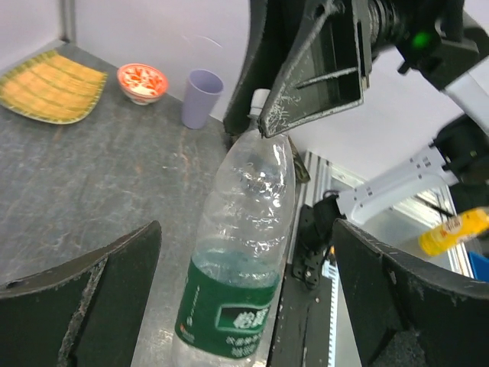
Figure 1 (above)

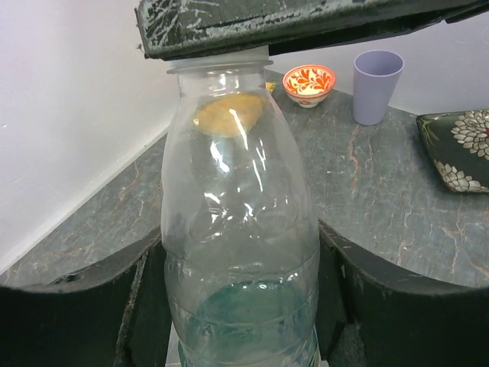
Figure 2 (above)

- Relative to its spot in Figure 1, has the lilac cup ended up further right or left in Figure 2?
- Right
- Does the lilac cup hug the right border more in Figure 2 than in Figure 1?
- Yes
